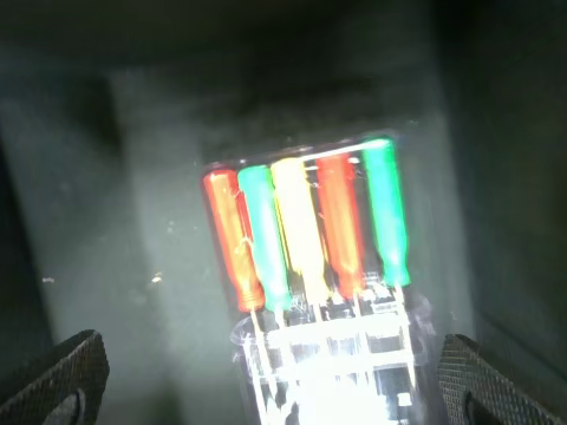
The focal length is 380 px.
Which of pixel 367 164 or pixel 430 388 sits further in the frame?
pixel 430 388

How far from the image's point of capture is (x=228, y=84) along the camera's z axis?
0.143 metres

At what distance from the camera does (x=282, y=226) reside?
0.139m

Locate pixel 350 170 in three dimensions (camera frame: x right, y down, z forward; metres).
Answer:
(0.023, -0.015, 0.135)

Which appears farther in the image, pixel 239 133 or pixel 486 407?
pixel 239 133

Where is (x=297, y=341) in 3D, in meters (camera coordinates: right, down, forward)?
(0.005, 0.051, 0.152)

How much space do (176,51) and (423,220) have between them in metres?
0.109

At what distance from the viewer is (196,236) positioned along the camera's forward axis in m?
0.153

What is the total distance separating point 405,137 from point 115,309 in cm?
13.7

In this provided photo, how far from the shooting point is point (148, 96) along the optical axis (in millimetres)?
146

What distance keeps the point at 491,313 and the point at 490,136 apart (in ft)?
0.203

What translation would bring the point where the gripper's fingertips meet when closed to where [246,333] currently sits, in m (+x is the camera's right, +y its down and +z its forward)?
(-0.013, 0.015, 0.060)

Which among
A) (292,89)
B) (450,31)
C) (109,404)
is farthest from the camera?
(109,404)

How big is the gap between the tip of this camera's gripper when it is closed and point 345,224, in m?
0.058

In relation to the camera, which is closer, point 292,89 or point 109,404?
point 292,89

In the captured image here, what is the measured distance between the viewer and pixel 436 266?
14.8 cm

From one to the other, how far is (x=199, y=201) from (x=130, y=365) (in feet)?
0.259

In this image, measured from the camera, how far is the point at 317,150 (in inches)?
5.71

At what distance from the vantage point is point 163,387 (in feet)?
0.539

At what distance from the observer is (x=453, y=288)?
149 millimetres

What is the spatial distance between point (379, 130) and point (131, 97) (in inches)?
3.75

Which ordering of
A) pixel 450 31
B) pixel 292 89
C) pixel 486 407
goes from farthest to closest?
1. pixel 292 89
2. pixel 450 31
3. pixel 486 407

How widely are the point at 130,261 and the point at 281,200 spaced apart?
70 mm

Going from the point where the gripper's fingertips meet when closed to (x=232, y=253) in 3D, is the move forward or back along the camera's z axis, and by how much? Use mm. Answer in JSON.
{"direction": "forward", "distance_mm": 48}

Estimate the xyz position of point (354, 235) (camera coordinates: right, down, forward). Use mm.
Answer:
(26, 8, 138)

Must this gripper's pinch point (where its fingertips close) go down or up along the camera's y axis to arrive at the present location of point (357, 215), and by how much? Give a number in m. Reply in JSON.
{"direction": "up", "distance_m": 0.034}

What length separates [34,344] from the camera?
152mm
